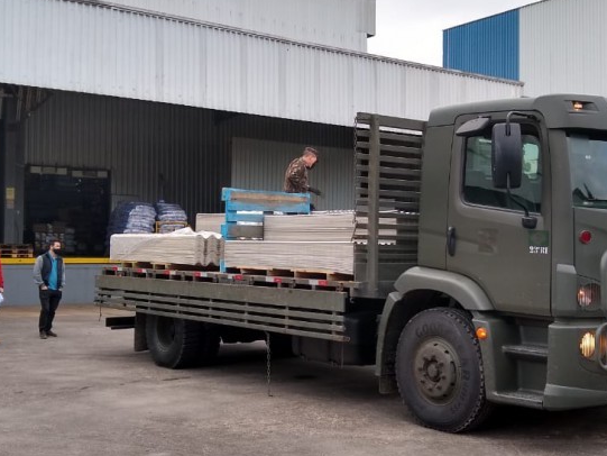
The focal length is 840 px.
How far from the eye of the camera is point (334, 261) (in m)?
7.35

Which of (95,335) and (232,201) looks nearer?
(232,201)

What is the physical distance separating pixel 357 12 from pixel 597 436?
81.5 ft

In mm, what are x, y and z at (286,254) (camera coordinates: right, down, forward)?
(-159, 252, 7996)

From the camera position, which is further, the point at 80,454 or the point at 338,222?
the point at 338,222

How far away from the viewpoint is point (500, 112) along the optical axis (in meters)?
6.38

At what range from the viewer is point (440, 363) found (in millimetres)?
6520

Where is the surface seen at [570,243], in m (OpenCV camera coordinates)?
(1.88, 0.11, 5.82)

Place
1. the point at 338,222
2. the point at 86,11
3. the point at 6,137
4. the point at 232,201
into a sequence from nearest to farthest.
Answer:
the point at 338,222
the point at 232,201
the point at 86,11
the point at 6,137

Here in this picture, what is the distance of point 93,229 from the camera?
2512cm

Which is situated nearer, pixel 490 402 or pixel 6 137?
pixel 490 402

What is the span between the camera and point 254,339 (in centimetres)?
973

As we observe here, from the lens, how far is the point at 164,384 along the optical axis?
913cm

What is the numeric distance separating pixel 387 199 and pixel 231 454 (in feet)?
8.08

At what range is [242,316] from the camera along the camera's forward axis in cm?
847

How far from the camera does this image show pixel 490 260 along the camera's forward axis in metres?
6.28

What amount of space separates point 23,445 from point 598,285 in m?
4.35

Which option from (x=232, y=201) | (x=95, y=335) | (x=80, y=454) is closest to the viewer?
(x=80, y=454)

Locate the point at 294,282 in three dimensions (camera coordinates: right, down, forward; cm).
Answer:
(-8, 51, 784)

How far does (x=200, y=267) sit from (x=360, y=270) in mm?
2948

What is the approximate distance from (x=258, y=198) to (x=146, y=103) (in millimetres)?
17745

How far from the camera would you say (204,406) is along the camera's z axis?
789cm

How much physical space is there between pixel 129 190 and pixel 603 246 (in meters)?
21.2
